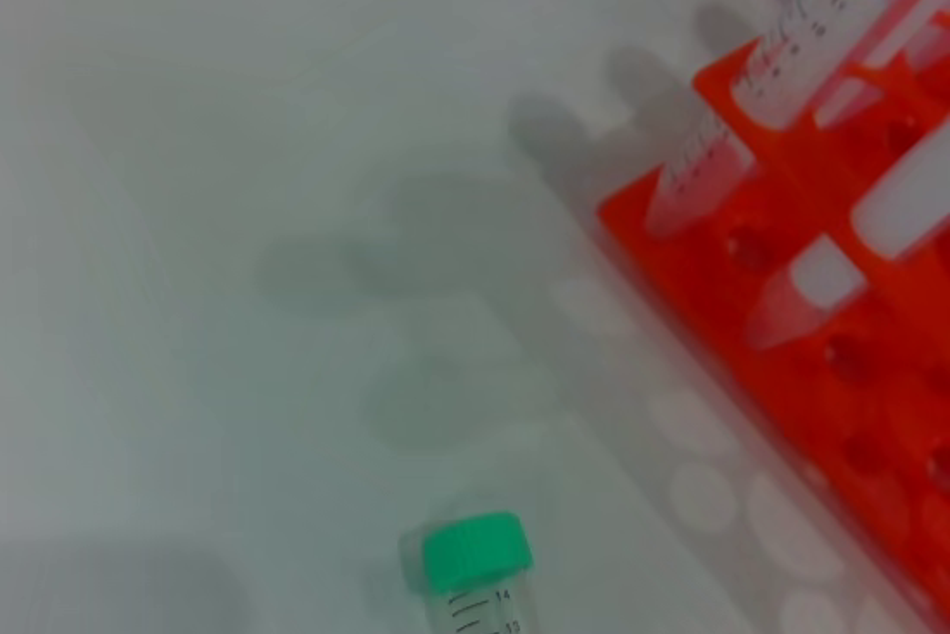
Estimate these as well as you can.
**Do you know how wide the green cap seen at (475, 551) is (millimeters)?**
13 mm

